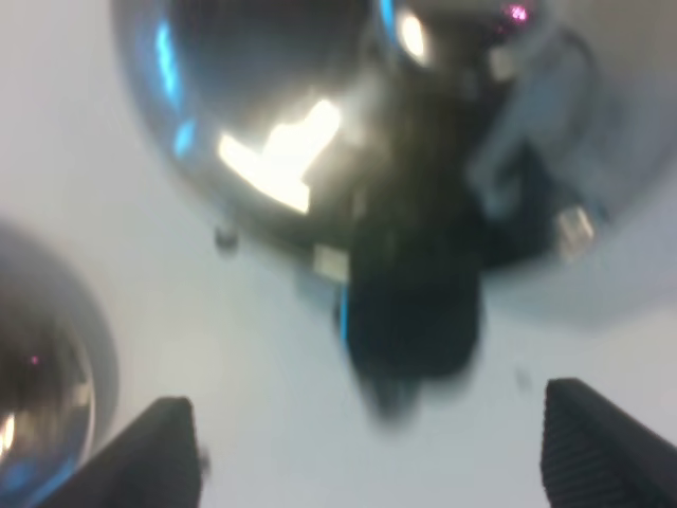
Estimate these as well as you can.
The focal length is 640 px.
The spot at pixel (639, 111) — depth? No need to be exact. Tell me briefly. 19 cm, roughly.
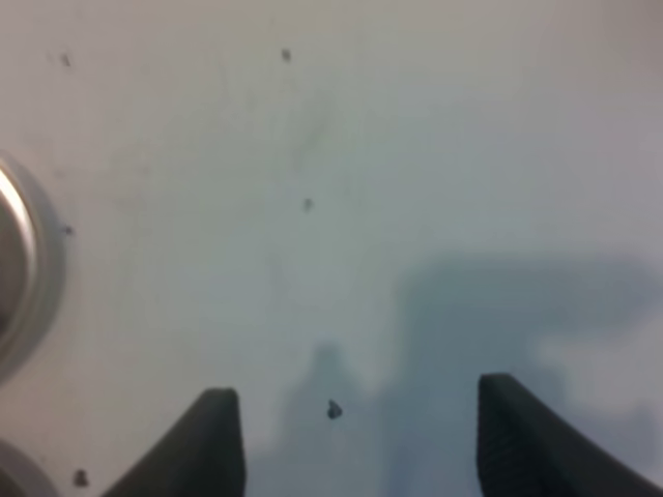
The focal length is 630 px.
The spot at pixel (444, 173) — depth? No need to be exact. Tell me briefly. 27 cm, roughly.
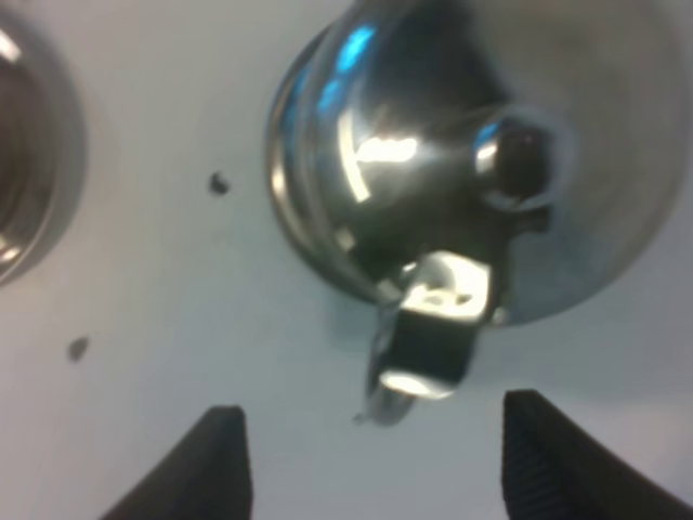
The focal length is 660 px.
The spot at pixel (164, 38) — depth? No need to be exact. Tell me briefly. 21 cm, roughly.
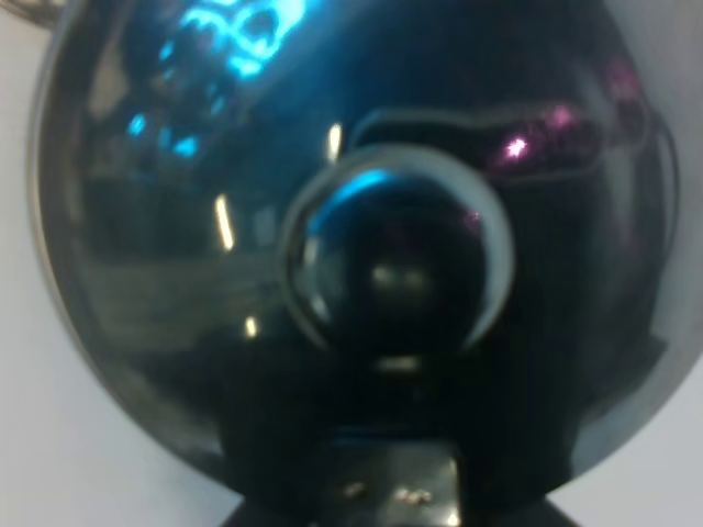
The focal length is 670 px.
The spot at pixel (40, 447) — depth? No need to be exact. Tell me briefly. 26 cm, roughly.
